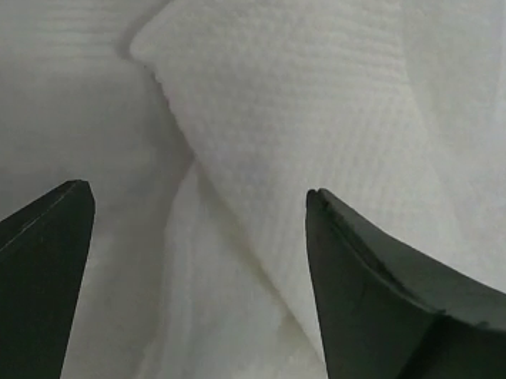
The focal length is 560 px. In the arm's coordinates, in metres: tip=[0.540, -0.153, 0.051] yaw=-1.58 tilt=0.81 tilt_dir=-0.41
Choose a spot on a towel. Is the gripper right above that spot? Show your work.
Towel: pixel (358, 60)
Spot straight below the gripper: (161, 173)
Error right in the image ≈ 0.067 m
Error up in the image ≈ 0.037 m
Image right, in the arm's axes = (cos(yaw), sin(yaw)) = (cos(-1.58), sin(-1.58)) = (-0.009, -1.000)
Image up, in the arm's axes = (-sin(yaw), cos(yaw)) = (1.000, -0.009)
Move = error right × image right + error up × image up = 0.067 × (-0.009, -1.000) + 0.037 × (1.000, -0.009) = (0.036, -0.067) m
Goal = tip + move = (0.540, -0.153) + (0.036, -0.067) = (0.576, -0.220) m
Distance to move = √(0.036² + (-0.067)²) = 0.076 m
Lined up (within 0.02 m)? 0.076 ≥ 0.02, so no
